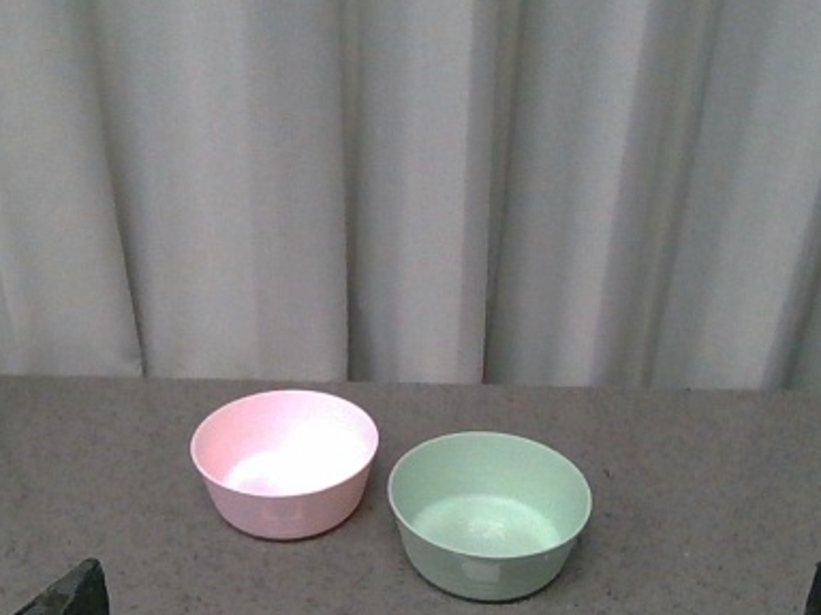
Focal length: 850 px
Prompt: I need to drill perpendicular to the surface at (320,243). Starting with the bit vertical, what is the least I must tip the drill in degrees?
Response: Roughly 88°.

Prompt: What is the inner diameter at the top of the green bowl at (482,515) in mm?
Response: Roughly 113 mm.

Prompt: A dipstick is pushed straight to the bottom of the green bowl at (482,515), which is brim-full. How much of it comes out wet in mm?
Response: Roughly 42 mm.

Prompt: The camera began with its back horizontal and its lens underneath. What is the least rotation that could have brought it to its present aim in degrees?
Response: Roughly 65°.

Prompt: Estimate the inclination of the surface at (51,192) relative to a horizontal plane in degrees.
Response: Roughly 86°.

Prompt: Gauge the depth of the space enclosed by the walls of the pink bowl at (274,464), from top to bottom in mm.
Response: Roughly 44 mm.

